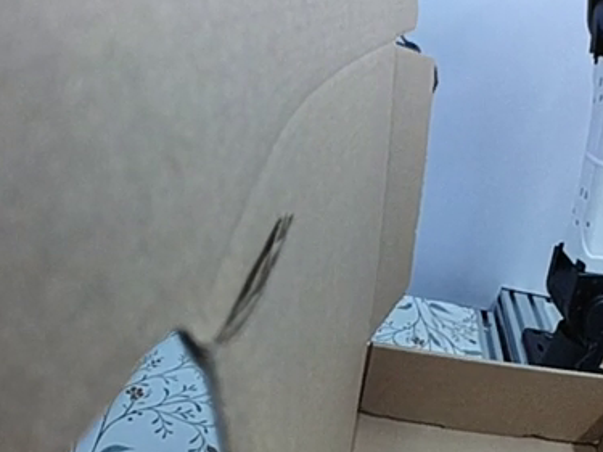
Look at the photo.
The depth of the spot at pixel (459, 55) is 25.6 in.
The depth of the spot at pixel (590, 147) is 17.7 in.
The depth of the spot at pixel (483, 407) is 13.9 in.
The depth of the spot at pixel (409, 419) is 14.0 in.
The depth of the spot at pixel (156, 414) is 17.0 in.
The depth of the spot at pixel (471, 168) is 27.4 in.
